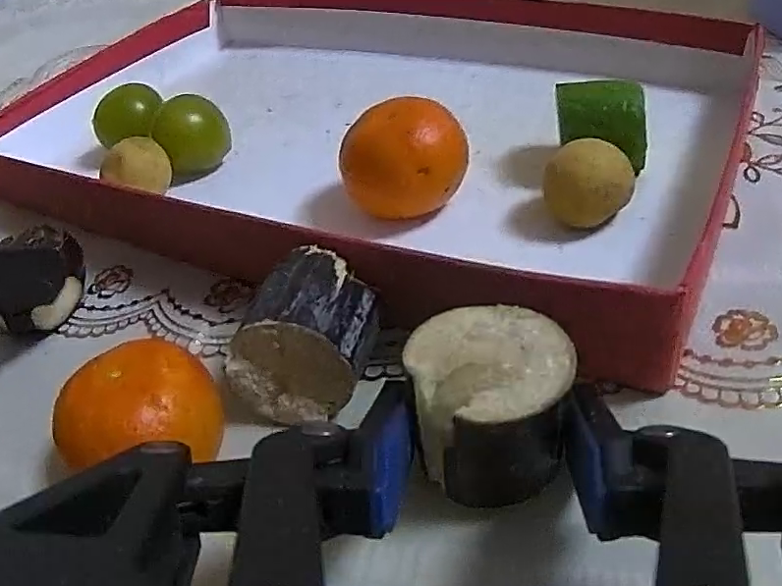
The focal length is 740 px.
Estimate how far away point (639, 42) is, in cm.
32.1
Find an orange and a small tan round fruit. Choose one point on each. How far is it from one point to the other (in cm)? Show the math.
Orange: pixel (402, 153), depth ≈ 23.0 cm
Small tan round fruit: pixel (587, 180), depth ≈ 22.6 cm
Offset across the image ≈ 5.9 cm
Depth offset = 23.0 − 22.6 = 0.4 cm
Total distance = √(offset across the image² + depth offset²) = √(5.9² + 0.4²) = 5.9 cm
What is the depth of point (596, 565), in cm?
14.0
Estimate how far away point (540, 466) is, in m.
0.133
